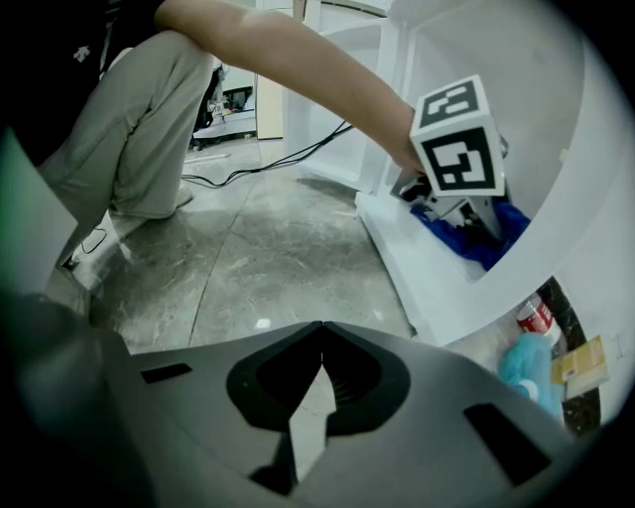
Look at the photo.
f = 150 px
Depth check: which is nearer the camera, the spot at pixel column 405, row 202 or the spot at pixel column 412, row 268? The spot at pixel column 412, row 268.
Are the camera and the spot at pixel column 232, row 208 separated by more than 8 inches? Yes.
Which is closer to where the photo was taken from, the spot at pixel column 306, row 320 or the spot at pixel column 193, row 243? The spot at pixel column 306, row 320.
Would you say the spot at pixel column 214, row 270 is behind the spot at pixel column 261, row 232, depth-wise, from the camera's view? No.
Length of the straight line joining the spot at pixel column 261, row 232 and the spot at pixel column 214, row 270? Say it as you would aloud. Four inches.
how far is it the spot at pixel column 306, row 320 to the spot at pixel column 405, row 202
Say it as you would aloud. Eight inches.
